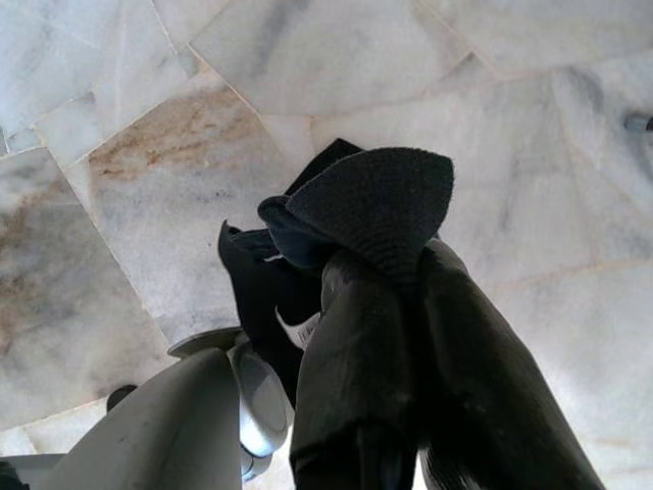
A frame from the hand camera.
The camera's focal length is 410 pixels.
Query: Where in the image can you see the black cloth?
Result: [372, 199]
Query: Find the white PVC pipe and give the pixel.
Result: not in view
